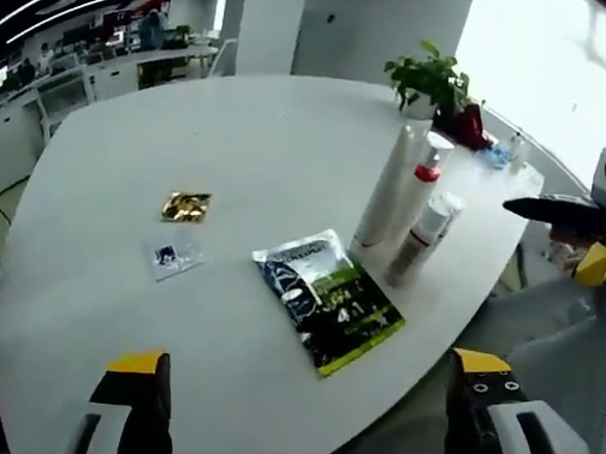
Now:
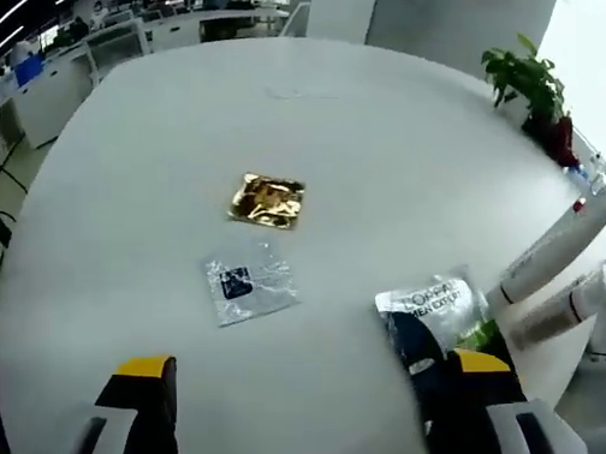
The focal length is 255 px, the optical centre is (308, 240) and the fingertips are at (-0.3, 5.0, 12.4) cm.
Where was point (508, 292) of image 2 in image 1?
[359, 238]
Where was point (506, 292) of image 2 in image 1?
[358, 238]
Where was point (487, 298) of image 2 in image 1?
[348, 246]
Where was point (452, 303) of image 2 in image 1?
[315, 252]
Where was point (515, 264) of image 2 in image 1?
[361, 217]
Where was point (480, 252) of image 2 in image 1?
[347, 219]
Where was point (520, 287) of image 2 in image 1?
[367, 232]
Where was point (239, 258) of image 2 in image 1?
[167, 242]
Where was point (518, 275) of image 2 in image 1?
[364, 223]
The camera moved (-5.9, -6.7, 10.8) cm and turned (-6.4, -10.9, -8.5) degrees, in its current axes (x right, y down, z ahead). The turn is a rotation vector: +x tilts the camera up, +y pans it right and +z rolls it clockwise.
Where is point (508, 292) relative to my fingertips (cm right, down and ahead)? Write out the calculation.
Match in image 1: (359, 238)
Lens distortion: too large to triangulate
Estimated depth ~ 17.0 cm
Right of the camera ~ 17.6 cm
Down from the camera ~ 4.6 cm
Offset = (right, down, depth) - fingertips = (17.6, 4.6, 17.0) - (-0.3, 5.0, 12.4) = (17.9, -0.4, 4.6) cm
If I closed now, would that point be between the fingertips? no
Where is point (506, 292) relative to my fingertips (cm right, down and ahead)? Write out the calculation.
Match in image 1: (358, 238)
Lens distortion: too large to triangulate
Estimated depth ~ 17.1 cm
Right of the camera ~ 17.5 cm
Down from the camera ~ 4.6 cm
Offset = (right, down, depth) - fingertips = (17.5, 4.6, 17.1) - (-0.3, 5.0, 12.4) = (17.8, -0.4, 4.7) cm
If I closed now, would that point be between the fingertips? no
